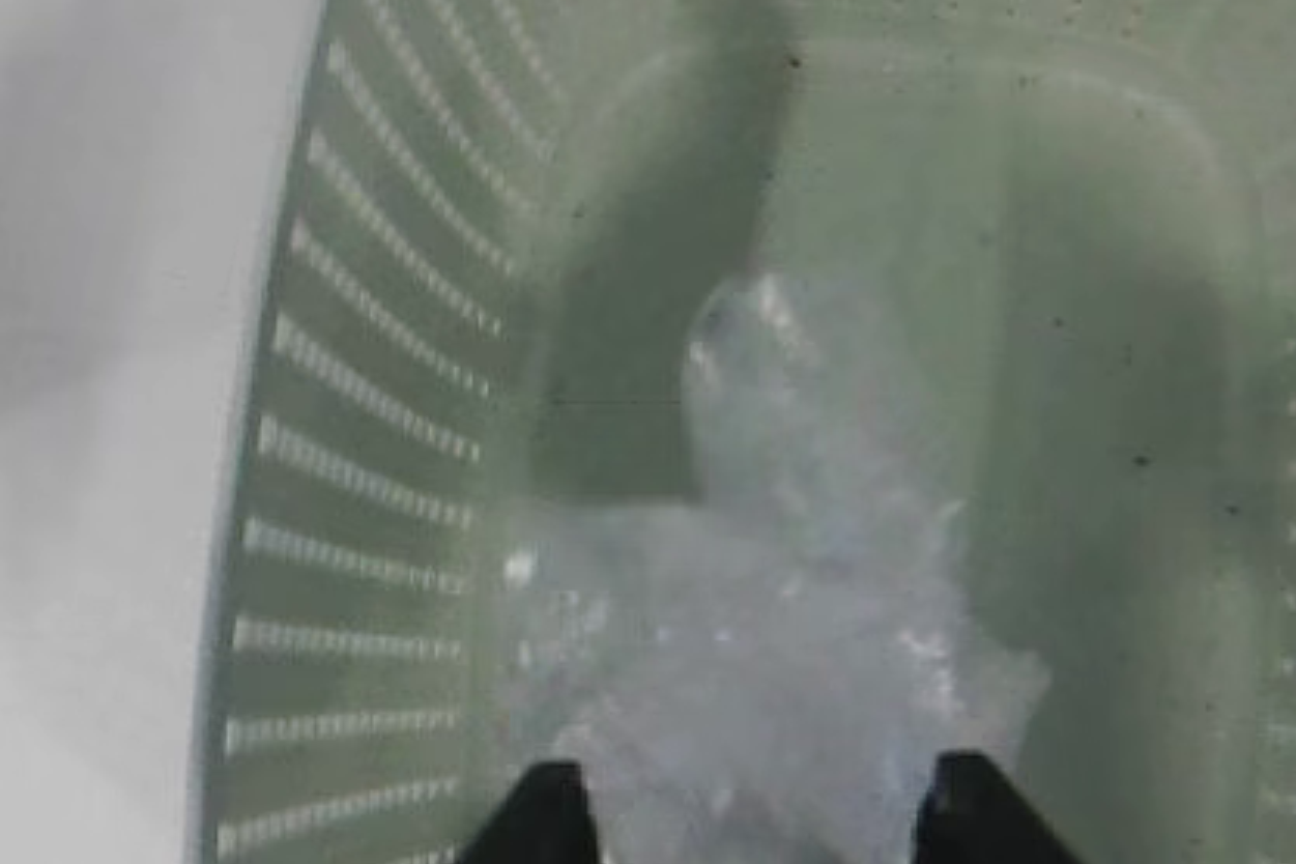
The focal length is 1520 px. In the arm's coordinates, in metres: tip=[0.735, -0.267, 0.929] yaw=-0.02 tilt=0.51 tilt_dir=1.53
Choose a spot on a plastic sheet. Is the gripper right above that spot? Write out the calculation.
Plastic sheet: at (772, 638)
Spot straight below the gripper: (727, 707)
Error right in the image ≈ 0.007 m
Error up in the image ≈ 0.011 m
Image right, in the arm's axes = (cos(yaw), sin(yaw)) = (cos(-0.02), sin(-0.02)) = (1.000, -0.020)
Image up, in the arm's axes = (-sin(yaw), cos(yaw)) = (0.020, 1.000)
Move = error right × image right + error up × image up = 0.007 × (1.000, -0.020) + 0.011 × (0.020, 1.000) = (0.007, 0.011) m
Goal = tip + move = (0.735, -0.267) + (0.007, 0.011) = (0.742, -0.256) m
Distance to move = √(0.007² + 0.011²) = 0.013 m
Lined up (within 0.02 m)? 0.013 < 0.02, so yes
